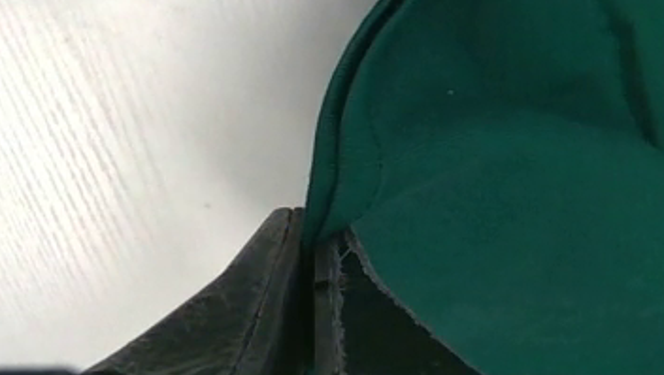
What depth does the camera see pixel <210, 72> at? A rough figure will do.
35 centimeters
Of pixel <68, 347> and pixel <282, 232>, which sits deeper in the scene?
pixel <68, 347>
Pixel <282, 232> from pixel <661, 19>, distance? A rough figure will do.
30 centimeters
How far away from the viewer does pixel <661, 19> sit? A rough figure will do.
37 centimeters
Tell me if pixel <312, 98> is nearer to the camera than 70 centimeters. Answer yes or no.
yes
